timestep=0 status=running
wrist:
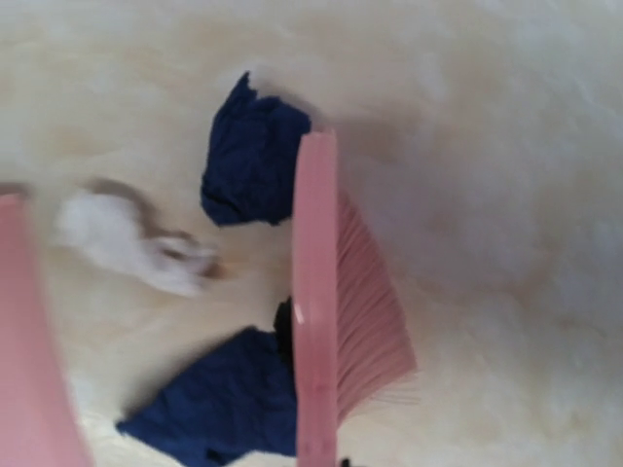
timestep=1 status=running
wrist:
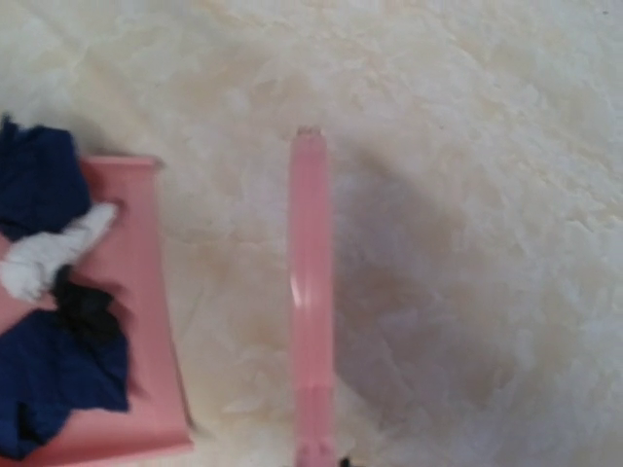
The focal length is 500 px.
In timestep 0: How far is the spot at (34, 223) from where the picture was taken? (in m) about 0.185 metres
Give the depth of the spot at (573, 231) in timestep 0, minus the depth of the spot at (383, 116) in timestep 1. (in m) -0.061 metres
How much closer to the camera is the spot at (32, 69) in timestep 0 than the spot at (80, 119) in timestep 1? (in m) 0.063 metres
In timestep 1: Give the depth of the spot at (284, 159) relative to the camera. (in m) about 0.275 metres
